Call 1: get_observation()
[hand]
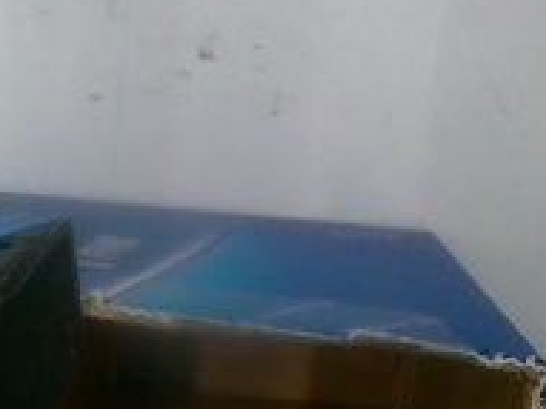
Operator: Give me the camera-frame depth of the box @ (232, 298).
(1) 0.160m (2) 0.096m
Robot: 1
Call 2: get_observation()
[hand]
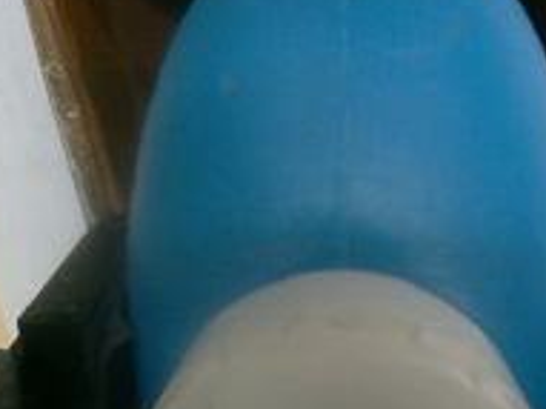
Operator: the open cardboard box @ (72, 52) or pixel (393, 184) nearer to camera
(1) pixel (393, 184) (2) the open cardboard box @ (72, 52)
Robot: 1
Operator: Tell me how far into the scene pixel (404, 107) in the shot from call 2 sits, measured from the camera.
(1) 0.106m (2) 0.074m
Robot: 2
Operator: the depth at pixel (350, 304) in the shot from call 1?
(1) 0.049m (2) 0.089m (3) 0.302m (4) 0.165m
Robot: 4
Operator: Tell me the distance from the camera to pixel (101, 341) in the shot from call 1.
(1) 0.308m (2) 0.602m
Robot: 1
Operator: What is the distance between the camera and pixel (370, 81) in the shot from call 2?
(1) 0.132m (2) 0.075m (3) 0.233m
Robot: 2
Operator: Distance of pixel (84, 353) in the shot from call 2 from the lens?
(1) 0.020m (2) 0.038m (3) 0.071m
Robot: 3
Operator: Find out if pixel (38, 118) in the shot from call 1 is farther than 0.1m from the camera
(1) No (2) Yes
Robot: 2
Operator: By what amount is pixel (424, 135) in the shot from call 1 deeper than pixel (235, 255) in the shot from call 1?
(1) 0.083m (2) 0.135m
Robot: 1
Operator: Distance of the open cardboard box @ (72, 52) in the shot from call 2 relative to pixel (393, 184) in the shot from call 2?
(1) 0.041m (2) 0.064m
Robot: 2
